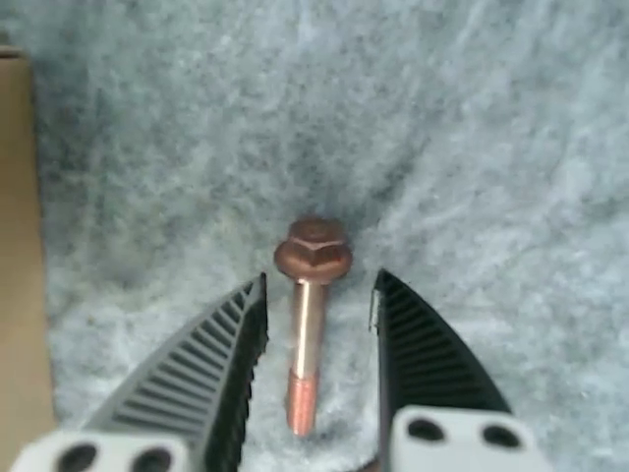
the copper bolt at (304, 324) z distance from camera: 13 cm
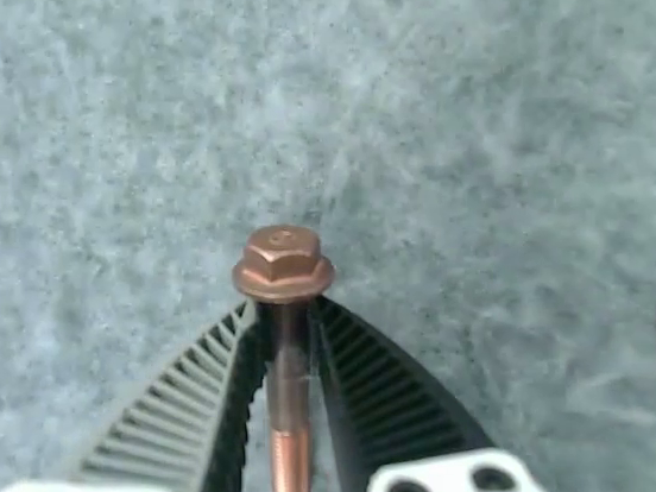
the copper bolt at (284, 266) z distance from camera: 11 cm
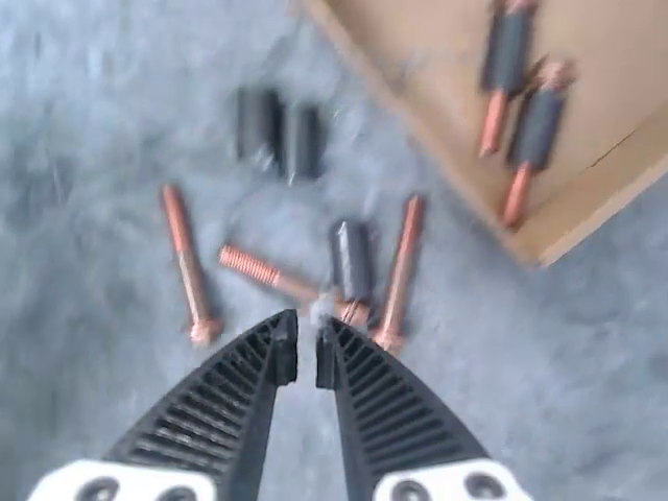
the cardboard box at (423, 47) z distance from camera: 23 cm
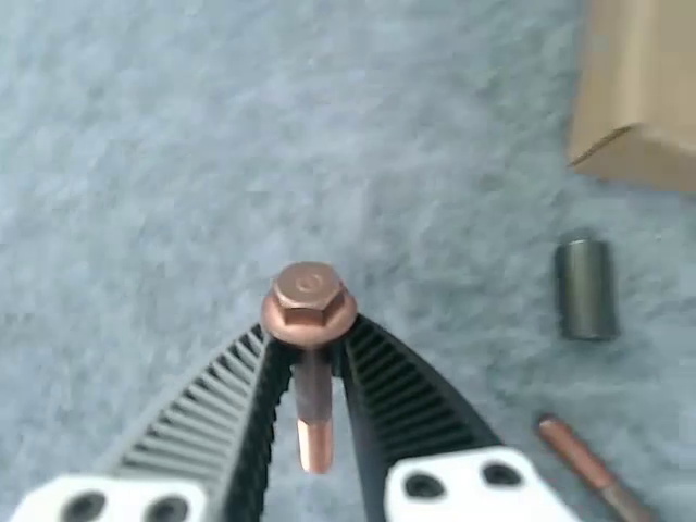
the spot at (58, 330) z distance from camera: 18 cm
